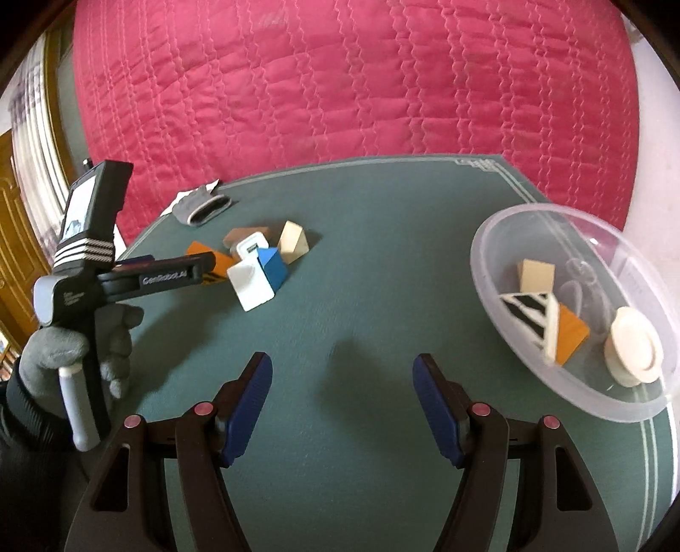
1. How far does the camera sit from the black-and-white striped wedge at (531, 316)? [centimeters] Number only.
11.7
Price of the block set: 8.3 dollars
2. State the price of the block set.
The block set costs 8.3 dollars.
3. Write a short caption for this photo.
A gloved hand holds a gripper device near a cluster of small blocks on a dark green table.
4. Can you tell how far the spot at pixel (402, 359) is from the camera? [centimeters] Number only.
16.1
5. I'd like the distance from the camera to the spot at pixel (232, 491). [centimeters] Number only.
10.9
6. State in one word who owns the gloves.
Unknown
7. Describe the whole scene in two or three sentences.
A dark green table holds a small pile of colorful blocks and a clear plastic container with more objects inside. A bright pink quilted cloth hangs behind the table. On the left, a gloved hand holds a black handheld device, and dark gripper fingers with blue pads reach in from the bottom.
